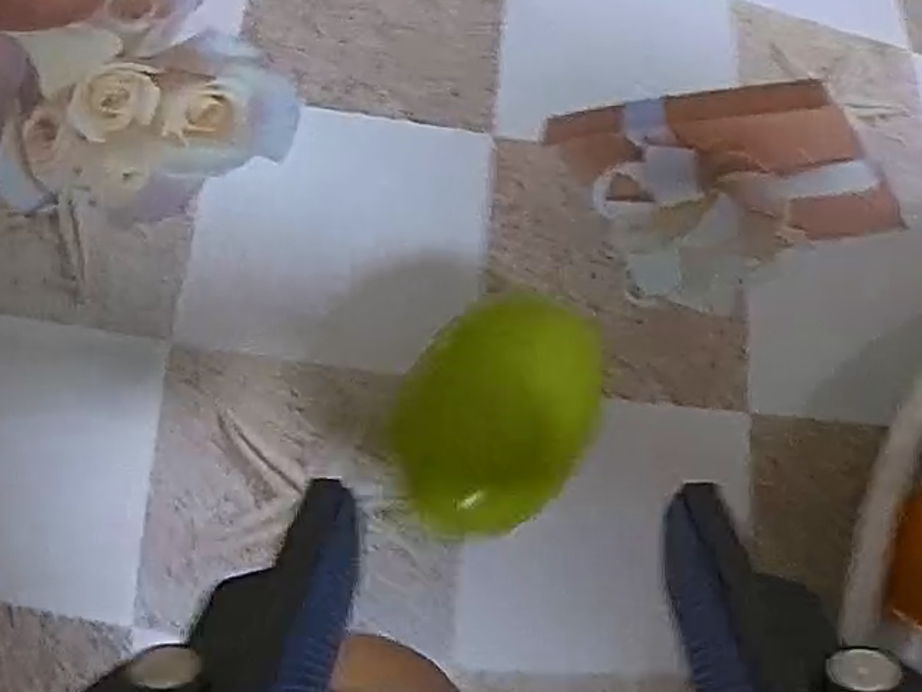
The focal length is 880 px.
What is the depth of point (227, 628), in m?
0.085
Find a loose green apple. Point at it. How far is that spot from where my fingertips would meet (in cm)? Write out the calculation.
Where the fingertips would meet: at (500, 498), depth ≈ 13.1 cm
Loose green apple: at (496, 416), depth ≈ 15.6 cm
Forward = object depth - fingertip depth = 15.6 - 13.1 = 2.5 cm
Right of the fingertips ≈ -0.1 cm
Down from the fingertips ≈ -0.8 cm
Straight-line distance = √(forward² + right² + down²) = √(2.5² + (-0.1)² + (-0.8)²) = 2.6 cm
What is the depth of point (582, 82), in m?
0.221
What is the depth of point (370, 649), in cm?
16.4
